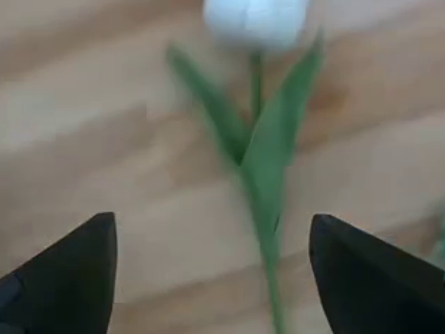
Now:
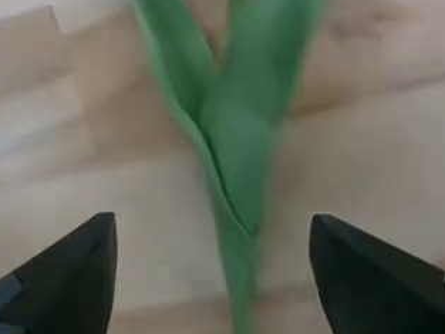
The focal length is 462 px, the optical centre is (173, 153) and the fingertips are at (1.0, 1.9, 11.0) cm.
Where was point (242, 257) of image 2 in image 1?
[270, 242]
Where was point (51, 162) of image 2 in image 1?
[145, 195]
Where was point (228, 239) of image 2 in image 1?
[262, 232]
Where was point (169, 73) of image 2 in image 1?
[221, 136]
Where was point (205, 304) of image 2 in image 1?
[250, 270]
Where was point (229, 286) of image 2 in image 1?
[263, 259]
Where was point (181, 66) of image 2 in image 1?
[227, 132]
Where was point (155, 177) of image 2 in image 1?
[215, 197]
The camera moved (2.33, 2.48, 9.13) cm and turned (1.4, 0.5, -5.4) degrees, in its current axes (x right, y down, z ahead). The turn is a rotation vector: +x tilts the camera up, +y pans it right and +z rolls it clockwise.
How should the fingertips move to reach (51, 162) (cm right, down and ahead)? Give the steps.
Match in image 1: (145, 195)
Lens distortion: small
Corrected for the turn = (145, 195) rotated by (-1.4, -0.5, 5.4) degrees = (137, 203)
Disparity in x = 137 − 51 = 86 px
Pixels from centre = 137 − 173 = -36 px
Depth = (focal length × move right − pixels from centre × move ahead) ÷ disparity = (462 × 2.33 − (-36) × 9.13) ÷ 86 = (1076.46 − (-328.68)) ÷ 86 = 1405.14 ÷ 86 = 16.3 cm
Right of the camera = (x − centre x) × depth ÷ focal length = (51 − 173) × 16.3 ÷ 462 = -4.3 cm
Down from the camera = (y − centre y) × depth ÷ focal length = (162 − 153) × 16.3 ÷ 462 = 0.3 cm
From the fingertips = (right, down, depth) − fingertips = (-4.3, 0.3, 16.3) − (1.0, 1.9, 11.0) = (-5.3, -1.6, 5.3) cm
If I closed now, would that point be between the fingertips? no
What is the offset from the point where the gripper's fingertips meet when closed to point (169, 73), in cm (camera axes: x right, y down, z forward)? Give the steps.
Match in image 1: (221, 136)
Lens distortion: small
Corrected for the turn = (221, 136) rotated by (-1.4, -0.5, 5.4) degrees = (218, 152)
Disparity in y = 152 − 73 = 79 px
Pixels from centre = 152 − 153 = -1 px
Depth = (focal length × move down − pixels from centre × move ahead) ÷ disparity = (462 × 2.48 − (-1) × 9.13) ÷ 79 = (1145.76 − (-9.13)) ÷ 79 = 1154.89 ÷ 79 = 14.6 cm
Right of the camera = (x − centre x) × depth ÷ focal length = (169 − 173) × 14.6 ÷ 462 = -0.1 cm
Down from the camera = (y − centre y) × depth ÷ focal length = (73 − 153) × 14.6 ÷ 462 = -2.5 cm
From the fingertips = (right, down, depth) − fingertips = (-0.1, -2.5, 14.6) − (1.0, 1.9, 11.0) = (-1.1, -4.4, 3.6) cm
If I closed now, would that point be between the fingertips? no
